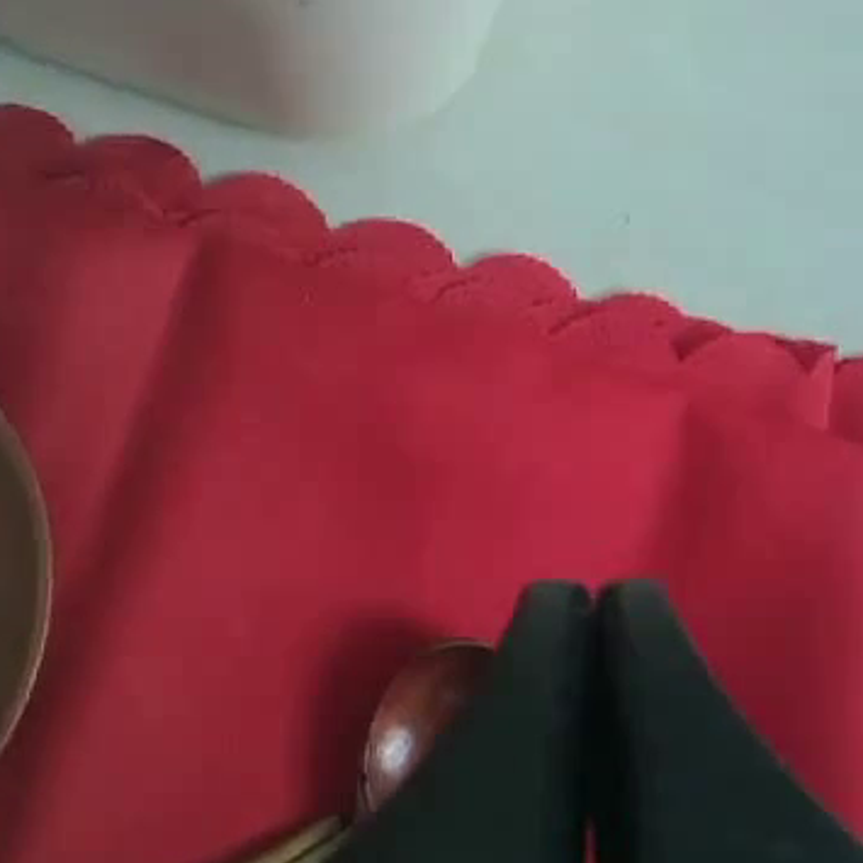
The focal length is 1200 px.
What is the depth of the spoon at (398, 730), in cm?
28.3
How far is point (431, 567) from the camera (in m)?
0.313
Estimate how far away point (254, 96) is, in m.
0.318
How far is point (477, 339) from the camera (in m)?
0.329
